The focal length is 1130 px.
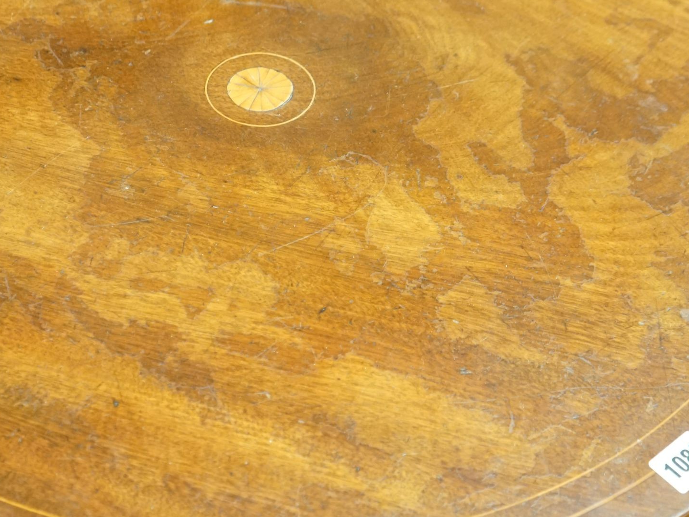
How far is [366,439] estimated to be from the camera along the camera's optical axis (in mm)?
716

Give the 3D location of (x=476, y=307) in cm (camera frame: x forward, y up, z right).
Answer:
(78, -3, 9)

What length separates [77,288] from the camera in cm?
77

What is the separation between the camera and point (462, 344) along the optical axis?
76 centimetres

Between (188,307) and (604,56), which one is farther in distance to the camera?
(604,56)

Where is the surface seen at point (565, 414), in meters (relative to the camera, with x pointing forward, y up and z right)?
(0.74, -0.10, 0.14)

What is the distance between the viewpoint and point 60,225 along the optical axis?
2.62 ft

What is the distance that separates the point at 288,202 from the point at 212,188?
6 cm

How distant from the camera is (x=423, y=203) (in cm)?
83

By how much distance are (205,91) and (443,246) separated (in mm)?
233

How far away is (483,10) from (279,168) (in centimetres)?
25

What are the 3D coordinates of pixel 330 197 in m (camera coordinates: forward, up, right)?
(0.83, 0.04, -0.01)

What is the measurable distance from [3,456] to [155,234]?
0.19 metres

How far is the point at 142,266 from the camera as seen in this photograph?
78cm

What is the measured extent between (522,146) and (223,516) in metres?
0.37

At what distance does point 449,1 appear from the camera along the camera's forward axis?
97 cm

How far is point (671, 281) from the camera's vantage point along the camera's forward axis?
81 centimetres

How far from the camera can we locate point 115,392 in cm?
72

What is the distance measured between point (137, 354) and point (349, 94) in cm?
29

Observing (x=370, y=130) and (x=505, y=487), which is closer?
(x=505, y=487)

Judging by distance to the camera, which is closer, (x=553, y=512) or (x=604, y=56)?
(x=553, y=512)
